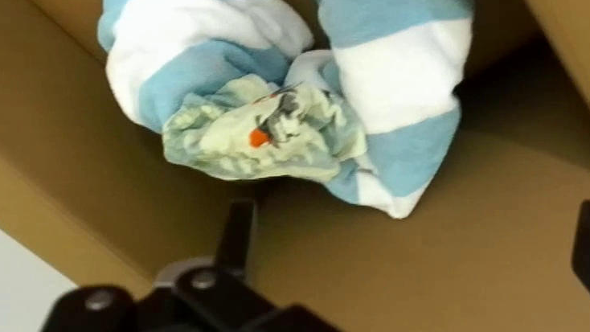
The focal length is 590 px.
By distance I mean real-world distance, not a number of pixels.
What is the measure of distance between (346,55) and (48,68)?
416mm

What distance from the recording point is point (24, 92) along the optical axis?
2.376ft

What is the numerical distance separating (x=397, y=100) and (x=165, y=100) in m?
0.244

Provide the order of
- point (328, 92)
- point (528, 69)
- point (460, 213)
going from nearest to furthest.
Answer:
point (328, 92), point (460, 213), point (528, 69)

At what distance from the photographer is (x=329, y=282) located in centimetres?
75.3

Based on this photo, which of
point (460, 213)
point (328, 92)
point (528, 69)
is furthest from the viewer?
point (528, 69)

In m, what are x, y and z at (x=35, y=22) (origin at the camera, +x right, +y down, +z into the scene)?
(-0.340, -0.188, 0.786)

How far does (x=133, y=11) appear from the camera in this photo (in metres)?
0.640

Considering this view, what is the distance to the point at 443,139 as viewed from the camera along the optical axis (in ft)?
2.072

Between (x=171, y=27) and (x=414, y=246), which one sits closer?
(x=171, y=27)

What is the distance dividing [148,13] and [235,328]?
22.82 inches

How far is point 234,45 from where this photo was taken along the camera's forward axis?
0.644 m

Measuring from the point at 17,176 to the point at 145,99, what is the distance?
0.569 ft

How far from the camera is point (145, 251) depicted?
2.502ft

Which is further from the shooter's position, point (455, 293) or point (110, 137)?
point (110, 137)

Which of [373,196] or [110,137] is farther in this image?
[110,137]

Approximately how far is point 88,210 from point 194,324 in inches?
25.88

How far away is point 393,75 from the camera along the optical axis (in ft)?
1.879

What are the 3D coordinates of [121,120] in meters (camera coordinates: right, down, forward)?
(-0.241, -0.063, 0.828)

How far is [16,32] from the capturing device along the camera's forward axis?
75.3cm

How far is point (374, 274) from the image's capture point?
0.714 meters

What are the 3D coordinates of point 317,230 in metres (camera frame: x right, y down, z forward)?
(0.032, 0.089, 0.817)

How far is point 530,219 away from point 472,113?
0.615ft
